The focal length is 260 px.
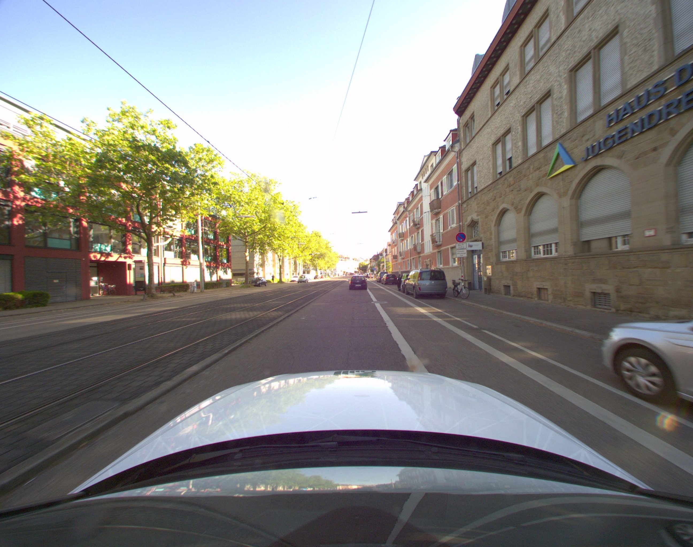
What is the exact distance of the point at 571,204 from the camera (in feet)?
31.6

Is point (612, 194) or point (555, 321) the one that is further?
point (612, 194)

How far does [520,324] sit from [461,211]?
13.8 meters

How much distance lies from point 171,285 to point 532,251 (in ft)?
100

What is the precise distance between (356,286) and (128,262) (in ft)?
68.1

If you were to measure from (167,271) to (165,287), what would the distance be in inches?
149

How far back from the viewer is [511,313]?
29.8 feet

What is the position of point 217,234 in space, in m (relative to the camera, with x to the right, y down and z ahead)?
(-17.28, -4.75, 33.49)

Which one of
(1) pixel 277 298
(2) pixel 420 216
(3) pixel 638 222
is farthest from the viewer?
(2) pixel 420 216

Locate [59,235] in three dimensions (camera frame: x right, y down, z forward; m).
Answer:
(-21.93, -2.70, 19.49)

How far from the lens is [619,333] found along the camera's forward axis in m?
3.40

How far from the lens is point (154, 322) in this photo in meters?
8.11

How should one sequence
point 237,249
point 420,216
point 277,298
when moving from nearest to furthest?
point 277,298
point 420,216
point 237,249

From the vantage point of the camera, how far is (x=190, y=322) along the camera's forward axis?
26.0 ft

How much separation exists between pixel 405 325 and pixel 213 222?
3335 cm

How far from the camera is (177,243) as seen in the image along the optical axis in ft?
100

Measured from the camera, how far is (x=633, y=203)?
7461mm

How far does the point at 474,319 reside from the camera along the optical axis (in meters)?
8.51

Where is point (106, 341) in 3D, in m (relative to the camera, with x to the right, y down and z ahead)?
(-5.43, 1.52, 5.74)

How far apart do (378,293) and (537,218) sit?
1069 centimetres

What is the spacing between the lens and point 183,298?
20638 millimetres

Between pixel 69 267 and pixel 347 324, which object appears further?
pixel 69 267

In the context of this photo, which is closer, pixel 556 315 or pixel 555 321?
pixel 555 321
